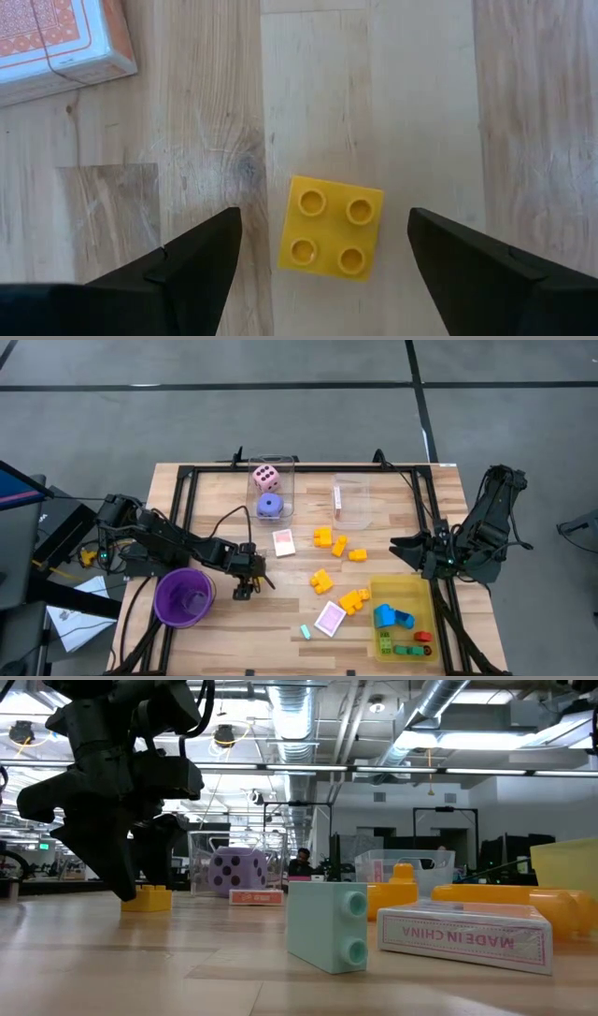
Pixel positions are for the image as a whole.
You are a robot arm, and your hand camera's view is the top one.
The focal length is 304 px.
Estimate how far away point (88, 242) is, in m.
0.12
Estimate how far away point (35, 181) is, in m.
0.12
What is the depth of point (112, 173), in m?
0.12
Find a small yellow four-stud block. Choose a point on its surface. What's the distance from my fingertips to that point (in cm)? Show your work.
Where the fingertips would meet: pixel (328, 224), depth ≈ 11.0 cm
Small yellow four-stud block: pixel (333, 228), depth ≈ 10.1 cm
Forward = object depth - fingertip depth = 10.1 - 11.0 = -0.9 cm
Right of the fingertips ≈ 0.1 cm
Down from the fingertips ≈ 0.0 cm
Total distance = √(forward² + right² + down²) = √((-0.9)² + 0.1² + 0.0²) = 0.9 cm
